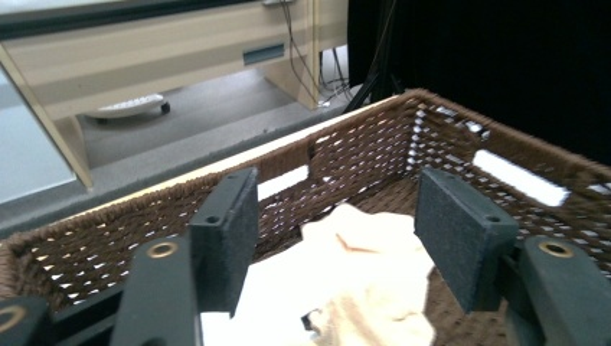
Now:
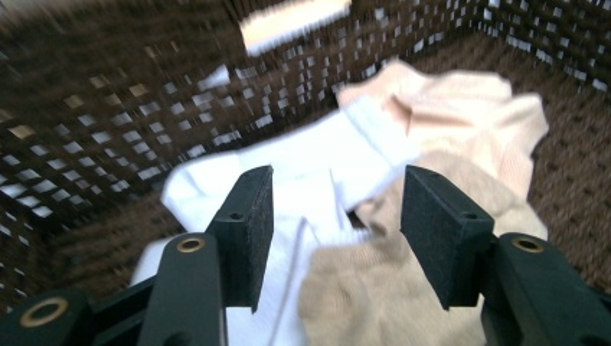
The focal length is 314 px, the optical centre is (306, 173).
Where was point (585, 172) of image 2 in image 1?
hidden
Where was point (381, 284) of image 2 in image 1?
out of view
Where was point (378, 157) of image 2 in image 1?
[325, 277]
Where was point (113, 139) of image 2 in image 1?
hidden
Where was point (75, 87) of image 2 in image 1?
[137, 240]
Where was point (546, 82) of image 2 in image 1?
hidden
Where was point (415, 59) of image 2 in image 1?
[359, 200]
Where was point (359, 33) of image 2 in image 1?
[315, 192]
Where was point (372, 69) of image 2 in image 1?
[328, 208]
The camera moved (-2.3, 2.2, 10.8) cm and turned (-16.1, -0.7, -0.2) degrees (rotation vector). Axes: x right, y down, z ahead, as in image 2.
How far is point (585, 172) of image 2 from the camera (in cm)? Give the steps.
Same point in image 1: hidden, so can't triangulate
Estimated depth ≈ 19.8 cm
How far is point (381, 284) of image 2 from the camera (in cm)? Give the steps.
Same point in image 1: out of view, so can't triangulate
Estimated depth ≈ 14.7 cm
